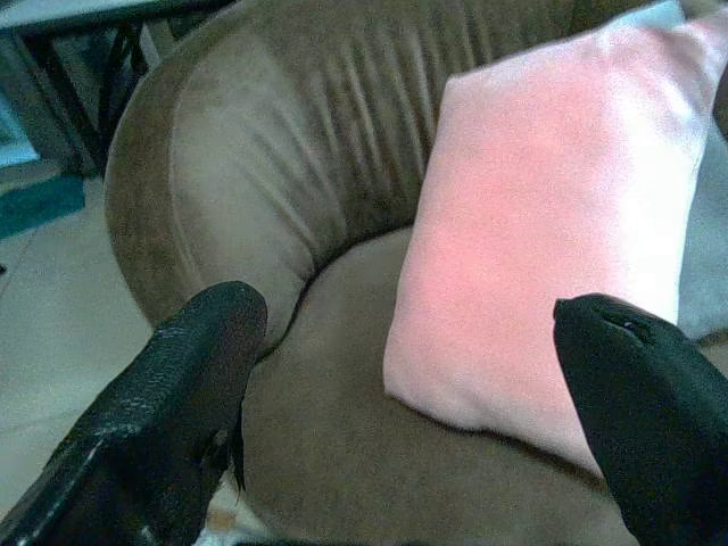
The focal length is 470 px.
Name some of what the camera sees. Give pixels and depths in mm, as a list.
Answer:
- pink pillow (545, 228): 397 mm

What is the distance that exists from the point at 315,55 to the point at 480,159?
318mm

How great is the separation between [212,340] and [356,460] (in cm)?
43.5

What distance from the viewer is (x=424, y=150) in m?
0.699

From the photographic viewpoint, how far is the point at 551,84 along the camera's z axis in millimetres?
423

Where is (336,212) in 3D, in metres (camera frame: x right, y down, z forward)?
(-0.054, -0.091, 0.689)

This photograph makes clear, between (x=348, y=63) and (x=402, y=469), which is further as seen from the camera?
(x=348, y=63)

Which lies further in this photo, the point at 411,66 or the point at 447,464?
the point at 411,66

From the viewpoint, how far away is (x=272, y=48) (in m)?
0.603

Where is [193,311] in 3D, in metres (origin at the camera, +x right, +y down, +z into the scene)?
(-0.032, 0.007, 0.084)

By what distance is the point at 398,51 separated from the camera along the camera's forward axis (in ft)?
2.139

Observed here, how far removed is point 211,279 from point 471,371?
28.8 centimetres

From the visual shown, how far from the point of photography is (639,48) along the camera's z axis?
397mm

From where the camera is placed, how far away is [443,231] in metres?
0.445

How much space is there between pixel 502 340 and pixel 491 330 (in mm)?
12

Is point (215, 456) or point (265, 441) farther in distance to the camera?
point (265, 441)

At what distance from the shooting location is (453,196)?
44.7 cm

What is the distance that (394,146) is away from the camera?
0.684m
